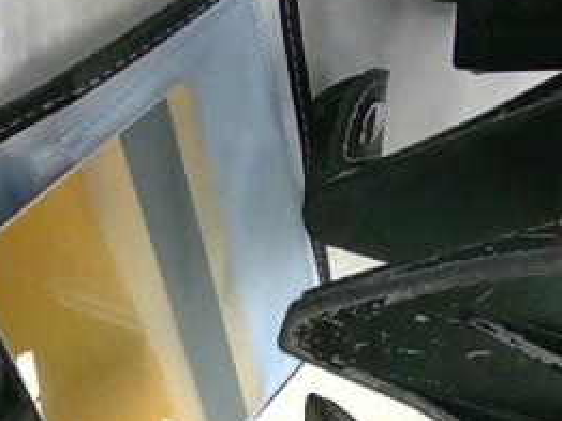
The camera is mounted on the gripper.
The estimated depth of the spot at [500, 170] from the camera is 188 millimetres.
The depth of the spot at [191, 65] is 158 millimetres.
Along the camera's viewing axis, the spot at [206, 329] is 174 millimetres out.
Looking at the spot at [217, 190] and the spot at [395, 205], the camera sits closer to the spot at [217, 190].
